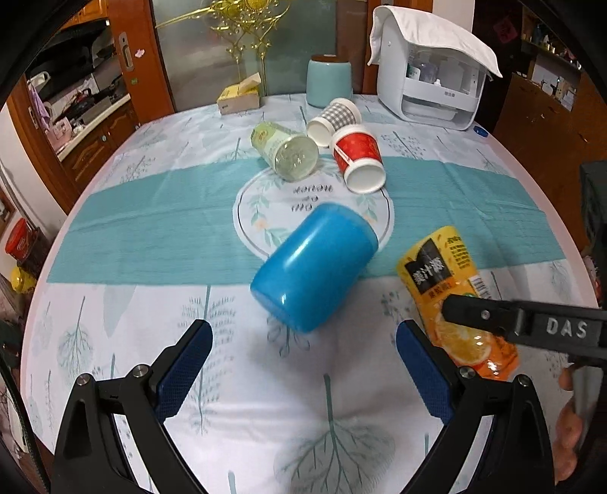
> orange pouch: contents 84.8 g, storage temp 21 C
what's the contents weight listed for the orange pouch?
The orange pouch's contents are listed as 84.8 g.
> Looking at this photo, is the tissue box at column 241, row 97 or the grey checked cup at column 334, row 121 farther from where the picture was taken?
tissue box
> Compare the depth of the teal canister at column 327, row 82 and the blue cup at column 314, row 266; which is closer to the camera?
blue cup
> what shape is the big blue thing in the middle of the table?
It's roughly a cylinder with rounded edges, lying on its side.
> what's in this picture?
A gripper with dark blue pads is over a table with a leaf-patterned cloth, holding several cups, an orange pouch and a white appliance-like box towards the back.
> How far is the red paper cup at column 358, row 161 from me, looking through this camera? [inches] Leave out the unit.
10.0
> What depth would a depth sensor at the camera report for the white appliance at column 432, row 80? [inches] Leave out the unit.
13.5
